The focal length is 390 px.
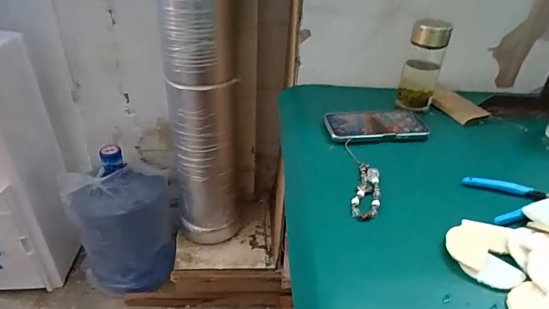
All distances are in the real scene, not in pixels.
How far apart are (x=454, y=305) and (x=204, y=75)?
2.493ft

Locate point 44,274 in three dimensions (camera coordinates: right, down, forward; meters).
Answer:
(-0.703, 0.365, 1.188)

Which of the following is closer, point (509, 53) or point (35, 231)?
point (509, 53)

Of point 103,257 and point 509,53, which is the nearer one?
point 509,53

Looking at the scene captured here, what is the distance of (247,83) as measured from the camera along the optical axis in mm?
1058

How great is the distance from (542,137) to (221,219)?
854 mm

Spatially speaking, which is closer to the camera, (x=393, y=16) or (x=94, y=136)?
(x=393, y=16)

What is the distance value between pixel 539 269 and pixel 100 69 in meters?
1.088

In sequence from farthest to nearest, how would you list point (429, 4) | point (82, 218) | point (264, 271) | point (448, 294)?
point (264, 271), point (82, 218), point (429, 4), point (448, 294)

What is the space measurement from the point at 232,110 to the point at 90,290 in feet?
2.380

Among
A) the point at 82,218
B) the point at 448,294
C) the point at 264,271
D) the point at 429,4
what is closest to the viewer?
the point at 448,294

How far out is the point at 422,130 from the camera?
652 millimetres

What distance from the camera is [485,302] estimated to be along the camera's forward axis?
1.280ft

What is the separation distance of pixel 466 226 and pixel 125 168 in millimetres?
903

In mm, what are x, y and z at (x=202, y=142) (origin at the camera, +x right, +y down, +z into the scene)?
(-194, -32, 1046)

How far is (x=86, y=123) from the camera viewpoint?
121.4 centimetres

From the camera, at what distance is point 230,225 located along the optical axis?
124.2 centimetres

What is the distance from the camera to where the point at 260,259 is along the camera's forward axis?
118.8 cm

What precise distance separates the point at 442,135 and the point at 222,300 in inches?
34.18

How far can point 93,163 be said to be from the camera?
4.121 feet

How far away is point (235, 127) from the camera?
1.137 m

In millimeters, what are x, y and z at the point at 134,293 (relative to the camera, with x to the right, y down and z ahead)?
(-439, 434, 1216)

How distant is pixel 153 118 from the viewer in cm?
118.3
